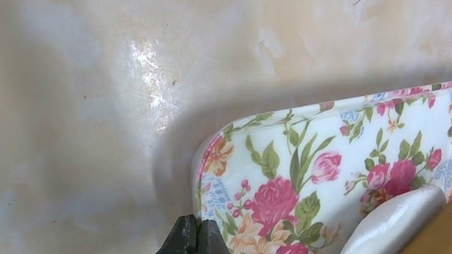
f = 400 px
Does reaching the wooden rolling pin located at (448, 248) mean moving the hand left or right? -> Right!
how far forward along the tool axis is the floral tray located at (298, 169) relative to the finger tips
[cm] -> The floral tray located at (298, 169): 3.8 cm.
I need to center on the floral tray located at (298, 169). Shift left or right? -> Right.
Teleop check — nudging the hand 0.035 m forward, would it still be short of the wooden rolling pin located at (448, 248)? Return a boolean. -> false
